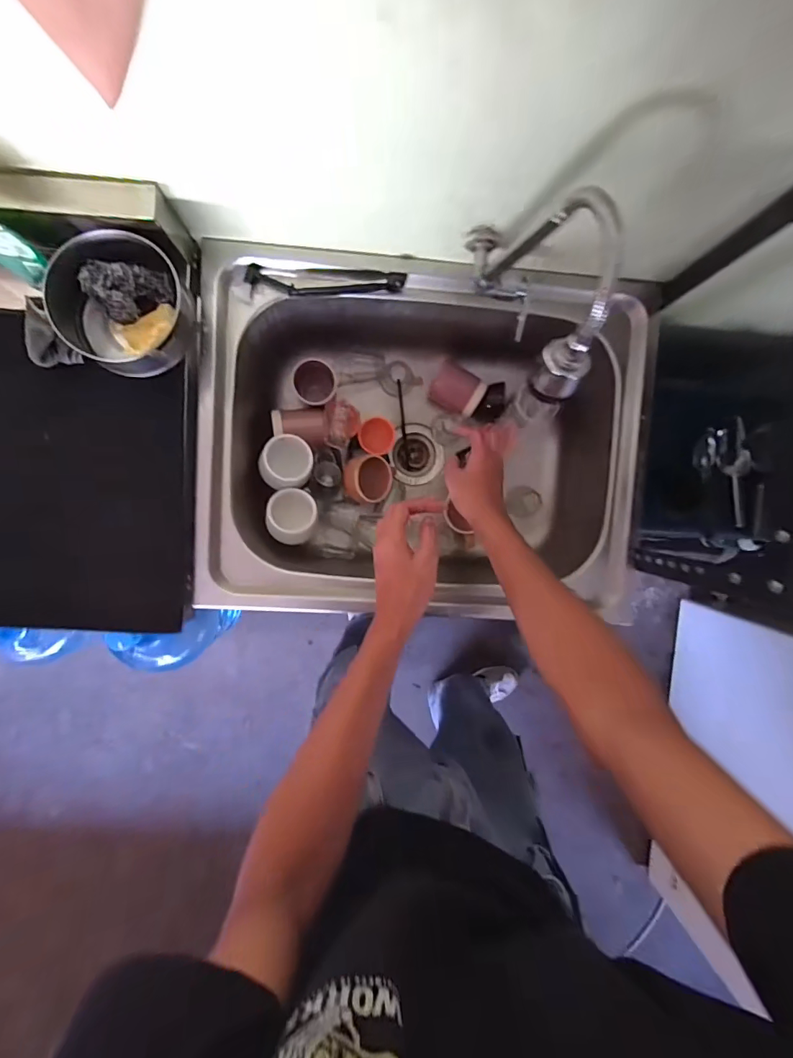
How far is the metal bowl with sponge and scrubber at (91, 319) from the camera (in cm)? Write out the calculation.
Endpoints: (43, 302), (194, 302)
True size: about 17.7 cm
Apparent size = 194 - 43 = 151 px
Focal length: about 440 px
Distance from the camera = focal length * true size / apparent size = 440 * 17.7 / 151 = 51.6 cm
